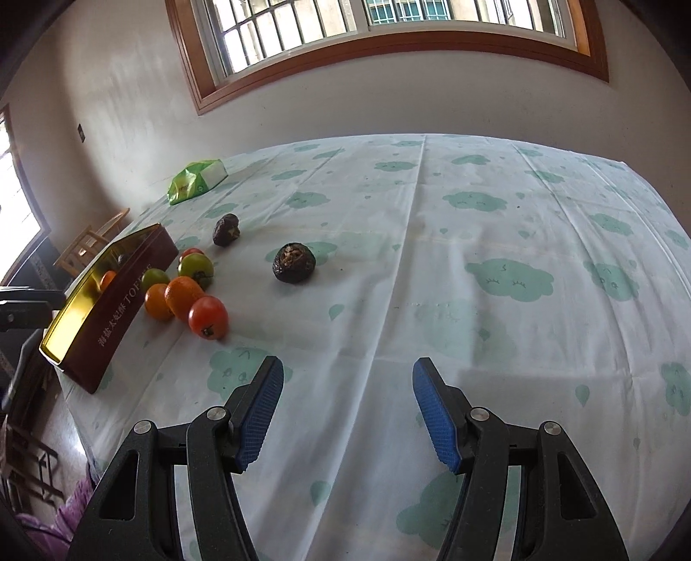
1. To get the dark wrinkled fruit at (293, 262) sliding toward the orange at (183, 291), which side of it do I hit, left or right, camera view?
right
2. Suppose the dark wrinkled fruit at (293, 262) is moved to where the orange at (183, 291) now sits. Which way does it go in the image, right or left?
left
